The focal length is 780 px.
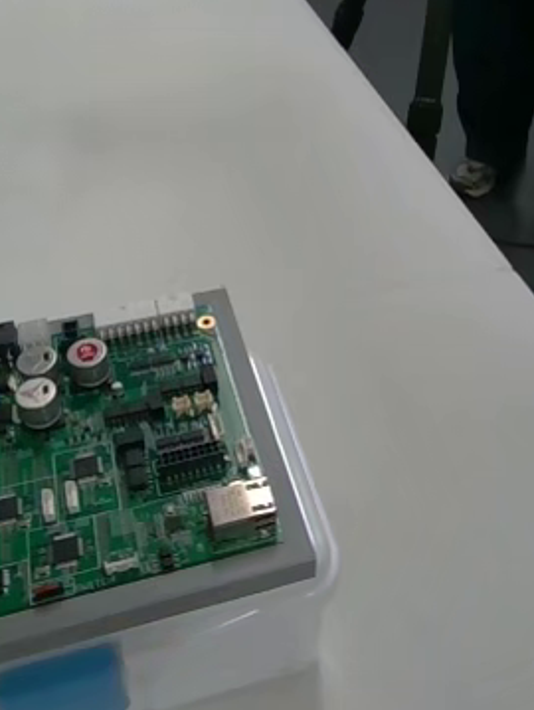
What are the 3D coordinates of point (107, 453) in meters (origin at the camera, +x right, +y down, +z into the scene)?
(-0.067, 0.041, 0.340)

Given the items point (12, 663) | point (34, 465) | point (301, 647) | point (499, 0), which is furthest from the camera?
point (499, 0)

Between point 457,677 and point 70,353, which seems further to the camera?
point 457,677

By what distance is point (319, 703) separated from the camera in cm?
40.9

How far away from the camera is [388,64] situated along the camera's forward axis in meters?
2.506

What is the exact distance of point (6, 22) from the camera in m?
1.009

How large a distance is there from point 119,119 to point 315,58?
0.843ft

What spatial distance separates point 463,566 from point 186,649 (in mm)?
177

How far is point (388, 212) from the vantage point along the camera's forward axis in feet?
2.258

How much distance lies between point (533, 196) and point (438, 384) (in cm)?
147.1

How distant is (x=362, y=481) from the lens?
1.628ft

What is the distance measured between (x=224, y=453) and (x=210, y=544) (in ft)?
0.126

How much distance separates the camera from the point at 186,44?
3.101 ft

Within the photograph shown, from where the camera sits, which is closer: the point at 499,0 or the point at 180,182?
the point at 180,182

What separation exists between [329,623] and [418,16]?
9.104 feet

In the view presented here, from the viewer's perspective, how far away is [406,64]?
250.5 cm

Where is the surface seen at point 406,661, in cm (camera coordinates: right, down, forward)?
(7.3, 15.9, 42.0)

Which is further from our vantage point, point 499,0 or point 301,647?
point 499,0

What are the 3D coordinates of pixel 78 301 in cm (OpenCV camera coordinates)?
(-14.9, -4.3, 62.1)

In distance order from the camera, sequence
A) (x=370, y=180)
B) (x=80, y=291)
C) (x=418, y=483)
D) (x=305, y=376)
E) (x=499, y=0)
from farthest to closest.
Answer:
(x=499, y=0) → (x=370, y=180) → (x=80, y=291) → (x=305, y=376) → (x=418, y=483)

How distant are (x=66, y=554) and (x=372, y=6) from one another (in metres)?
2.925

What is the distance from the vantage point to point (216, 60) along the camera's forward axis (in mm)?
911

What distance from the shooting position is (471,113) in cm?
176.1
